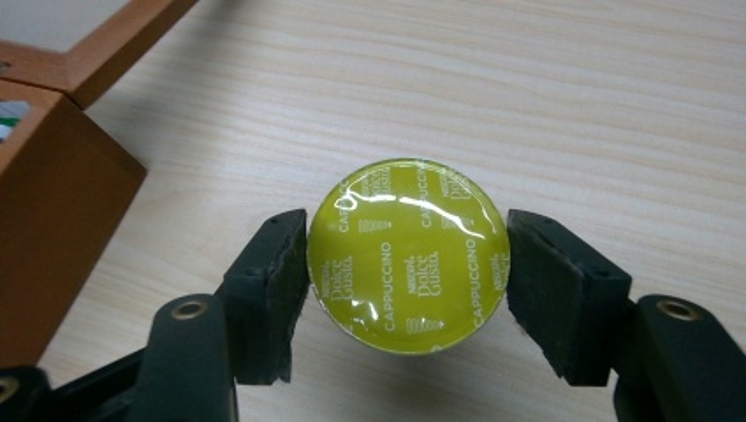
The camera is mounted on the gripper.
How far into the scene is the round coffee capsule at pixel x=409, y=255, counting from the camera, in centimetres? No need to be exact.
9cm from the camera.
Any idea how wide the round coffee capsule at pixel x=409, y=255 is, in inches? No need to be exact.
Maybe 2in.
